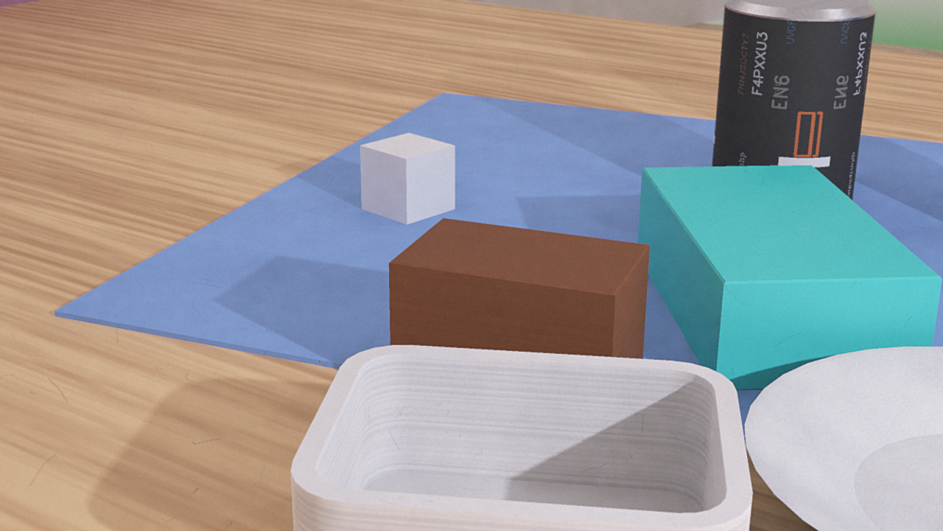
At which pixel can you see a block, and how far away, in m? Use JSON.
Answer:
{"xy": [407, 178], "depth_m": 0.634}

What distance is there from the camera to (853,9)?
24.00 inches

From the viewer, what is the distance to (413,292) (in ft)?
1.475

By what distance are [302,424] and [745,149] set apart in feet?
0.974

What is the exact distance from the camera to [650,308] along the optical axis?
1.781 feet

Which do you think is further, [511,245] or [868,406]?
[511,245]

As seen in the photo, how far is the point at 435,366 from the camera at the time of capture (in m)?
0.398

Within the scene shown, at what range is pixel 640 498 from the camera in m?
0.399

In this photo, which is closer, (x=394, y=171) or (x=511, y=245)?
(x=511, y=245)

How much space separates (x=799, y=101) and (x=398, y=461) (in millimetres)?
312

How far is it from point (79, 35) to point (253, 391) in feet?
2.411

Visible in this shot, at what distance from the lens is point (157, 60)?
1014 mm

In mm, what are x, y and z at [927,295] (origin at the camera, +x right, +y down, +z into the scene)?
(167, 11, 462)

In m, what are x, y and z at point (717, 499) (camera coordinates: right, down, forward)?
(0.068, 0.065, 0.349)

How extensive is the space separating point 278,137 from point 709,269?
0.402 metres

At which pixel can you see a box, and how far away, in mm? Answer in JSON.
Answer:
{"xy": [778, 270], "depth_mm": 465}

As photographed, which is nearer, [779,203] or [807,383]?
[807,383]

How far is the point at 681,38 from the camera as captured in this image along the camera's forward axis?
1.116 m

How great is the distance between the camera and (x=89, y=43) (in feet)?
3.538
